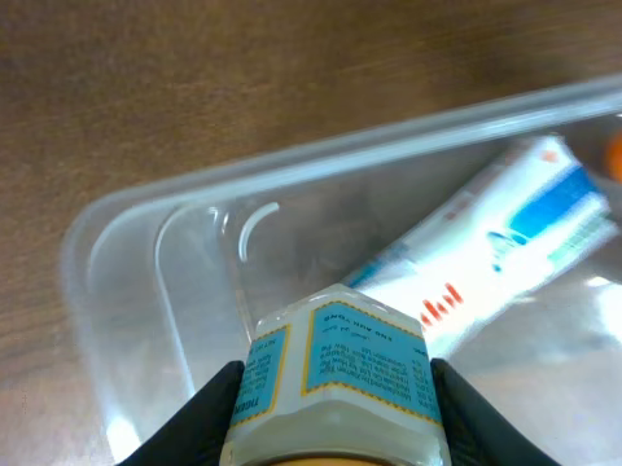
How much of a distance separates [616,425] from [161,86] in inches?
11.01

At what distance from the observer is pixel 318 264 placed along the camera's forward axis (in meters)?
0.201

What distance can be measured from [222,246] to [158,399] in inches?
3.38

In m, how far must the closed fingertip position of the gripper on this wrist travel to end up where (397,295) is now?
0.075

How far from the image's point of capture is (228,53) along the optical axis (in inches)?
7.43

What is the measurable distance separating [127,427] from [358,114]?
0.635 feet

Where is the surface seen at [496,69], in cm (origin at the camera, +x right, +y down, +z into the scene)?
(8.3, -7.4, 18.3)

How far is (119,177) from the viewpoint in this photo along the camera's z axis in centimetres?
20.0

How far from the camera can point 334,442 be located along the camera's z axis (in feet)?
0.224

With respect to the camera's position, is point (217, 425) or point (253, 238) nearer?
point (217, 425)

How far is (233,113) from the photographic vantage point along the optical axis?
0.193 m

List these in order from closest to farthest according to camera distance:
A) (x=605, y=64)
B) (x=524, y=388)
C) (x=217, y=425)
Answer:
(x=217, y=425) < (x=605, y=64) < (x=524, y=388)

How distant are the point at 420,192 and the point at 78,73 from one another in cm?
16.3

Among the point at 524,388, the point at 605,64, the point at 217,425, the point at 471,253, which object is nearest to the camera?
the point at 217,425

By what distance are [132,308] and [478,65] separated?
0.198m

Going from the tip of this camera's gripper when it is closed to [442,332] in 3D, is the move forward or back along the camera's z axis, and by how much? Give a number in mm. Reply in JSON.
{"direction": "forward", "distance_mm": 68}

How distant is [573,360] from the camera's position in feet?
0.659

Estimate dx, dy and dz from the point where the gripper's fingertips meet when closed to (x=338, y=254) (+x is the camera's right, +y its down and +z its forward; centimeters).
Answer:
(0.7, -2.4, 10.4)

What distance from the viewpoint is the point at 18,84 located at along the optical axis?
7.74 inches

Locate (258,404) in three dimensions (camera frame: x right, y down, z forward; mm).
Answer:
(-9, 31, 77)

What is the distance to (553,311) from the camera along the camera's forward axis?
0.647 ft

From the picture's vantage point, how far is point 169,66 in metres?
0.191

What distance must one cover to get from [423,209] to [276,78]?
8.9 cm

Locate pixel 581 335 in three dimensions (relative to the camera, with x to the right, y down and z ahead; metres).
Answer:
(0.134, 0.051, 0.199)

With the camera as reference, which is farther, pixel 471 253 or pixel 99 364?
pixel 99 364

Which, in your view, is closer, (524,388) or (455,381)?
(455,381)

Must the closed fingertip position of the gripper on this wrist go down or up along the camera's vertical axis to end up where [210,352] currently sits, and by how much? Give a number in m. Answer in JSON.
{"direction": "down", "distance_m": 0.025}
